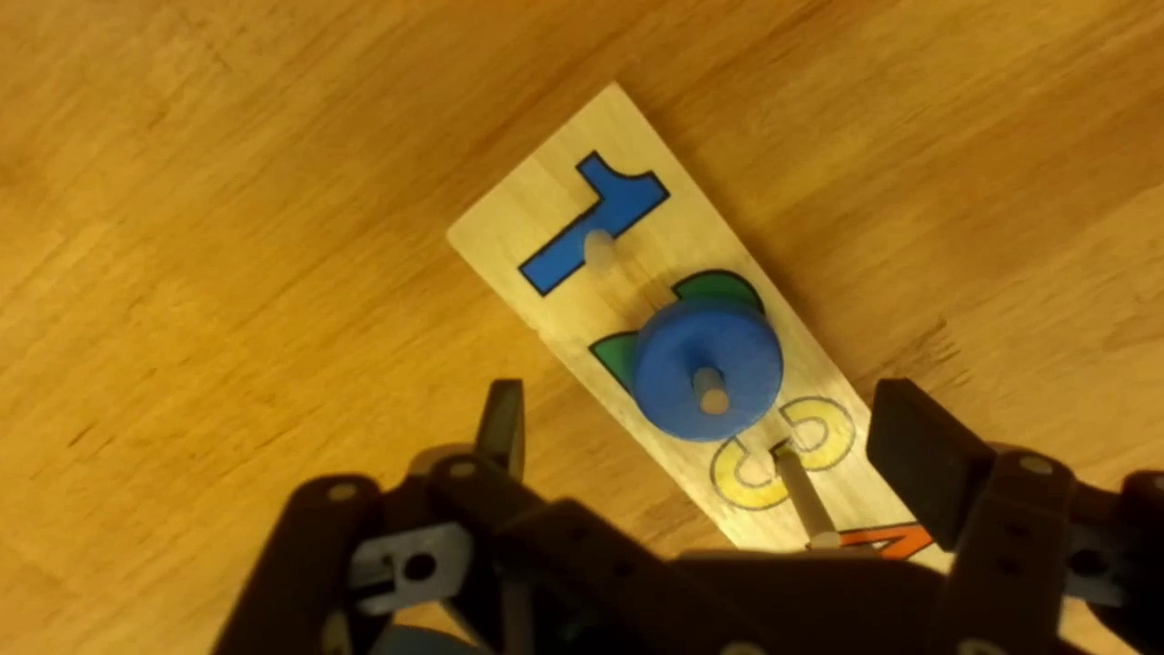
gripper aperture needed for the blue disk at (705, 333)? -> Approximately 0.037 metres.
